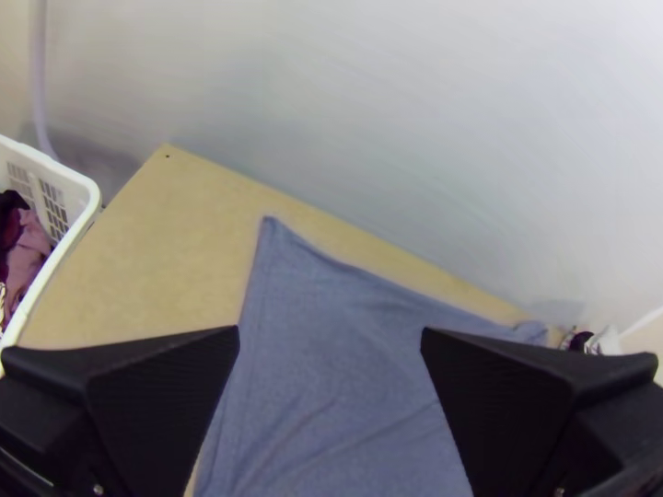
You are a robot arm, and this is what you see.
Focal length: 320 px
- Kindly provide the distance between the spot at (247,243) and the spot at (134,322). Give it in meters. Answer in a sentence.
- A straight line from the spot at (247,243) to the spot at (134,322) would be 0.190 meters long.
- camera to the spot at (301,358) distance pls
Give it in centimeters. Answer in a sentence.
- The spot at (301,358) appears at a camera distance of 37.0 centimeters.
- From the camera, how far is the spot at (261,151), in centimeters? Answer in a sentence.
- The spot at (261,151) is at a depth of 55.1 centimeters.
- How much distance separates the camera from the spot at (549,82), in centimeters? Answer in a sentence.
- The spot at (549,82) has a depth from the camera of 35.1 centimeters.
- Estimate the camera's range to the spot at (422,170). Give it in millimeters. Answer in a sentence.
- Along the camera's viewing axis, the spot at (422,170) is 533 millimeters out.
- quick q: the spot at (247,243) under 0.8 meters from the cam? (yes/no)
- Yes
